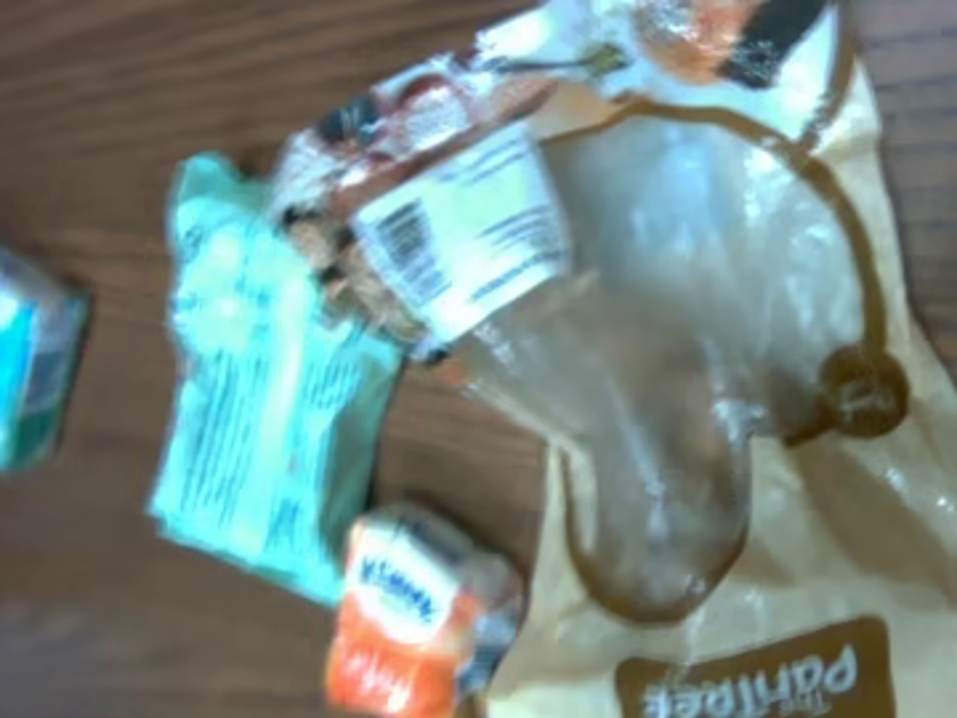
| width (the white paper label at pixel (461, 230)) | 4.6 cm |
